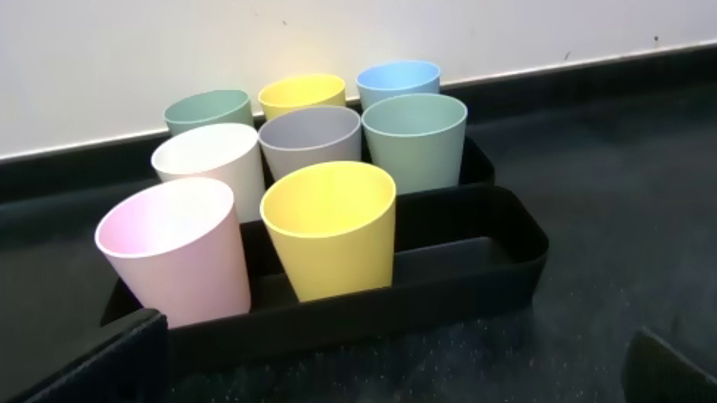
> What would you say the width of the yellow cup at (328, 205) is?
6.9 centimetres
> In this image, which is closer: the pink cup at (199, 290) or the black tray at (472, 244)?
the pink cup
